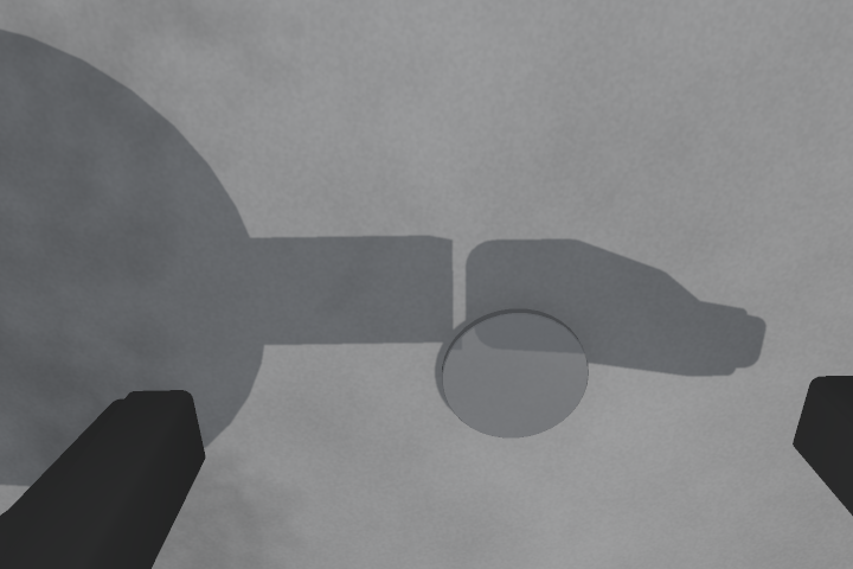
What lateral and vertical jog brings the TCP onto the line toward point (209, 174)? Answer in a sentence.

Correction is 4.2 centimetres to the left and 3.1 centimetres up.

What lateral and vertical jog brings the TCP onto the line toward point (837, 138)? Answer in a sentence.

Correction is 4.9 centimetres to the right and 3.6 centimetres up.

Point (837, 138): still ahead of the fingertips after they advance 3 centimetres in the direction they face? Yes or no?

No.

